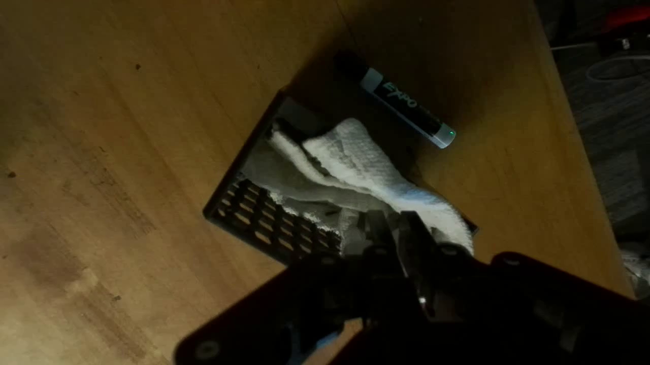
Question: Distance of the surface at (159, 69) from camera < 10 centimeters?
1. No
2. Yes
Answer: 1

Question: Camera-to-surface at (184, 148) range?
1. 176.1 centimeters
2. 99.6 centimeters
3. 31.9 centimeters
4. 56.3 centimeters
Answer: 3

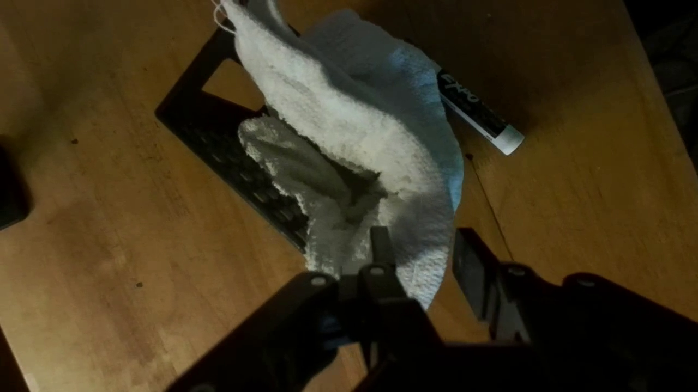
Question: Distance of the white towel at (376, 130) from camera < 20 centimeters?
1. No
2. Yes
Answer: 2

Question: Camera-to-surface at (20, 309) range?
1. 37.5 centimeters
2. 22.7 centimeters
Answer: 1

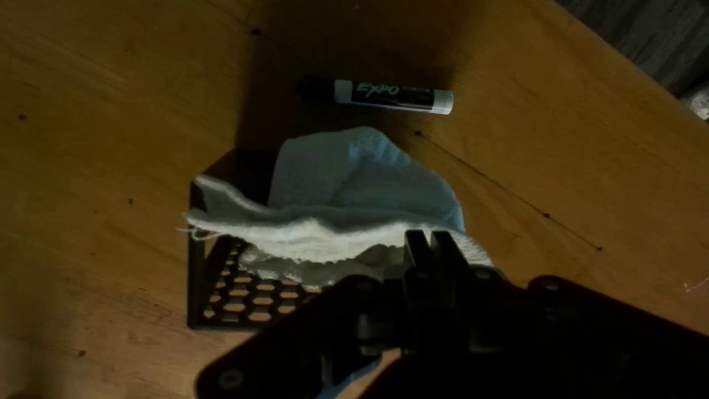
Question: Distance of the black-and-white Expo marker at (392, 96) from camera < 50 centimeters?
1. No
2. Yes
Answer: 2

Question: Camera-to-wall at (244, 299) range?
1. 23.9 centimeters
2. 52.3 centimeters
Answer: 1

